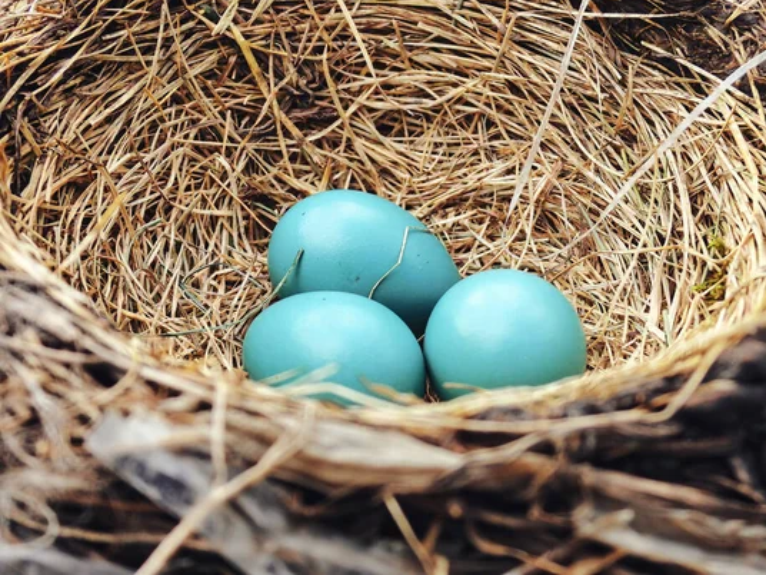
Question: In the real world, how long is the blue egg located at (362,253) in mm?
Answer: 26

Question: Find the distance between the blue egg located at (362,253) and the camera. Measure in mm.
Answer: 182

